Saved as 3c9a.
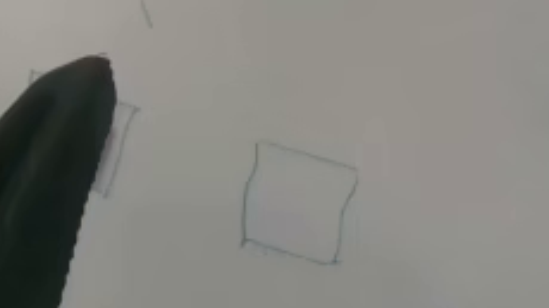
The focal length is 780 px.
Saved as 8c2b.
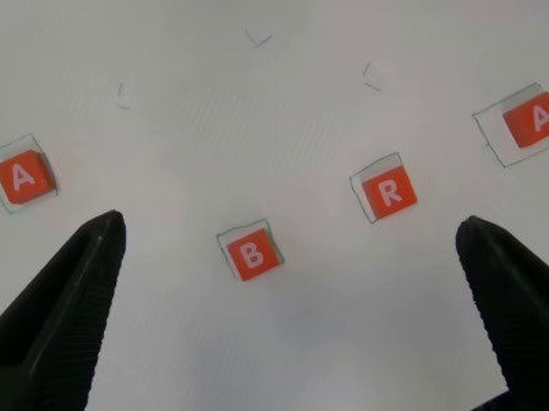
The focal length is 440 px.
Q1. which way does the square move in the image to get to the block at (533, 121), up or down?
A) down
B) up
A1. B)

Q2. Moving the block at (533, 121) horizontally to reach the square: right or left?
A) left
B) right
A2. A)

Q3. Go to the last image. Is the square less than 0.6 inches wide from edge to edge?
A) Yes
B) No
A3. B)

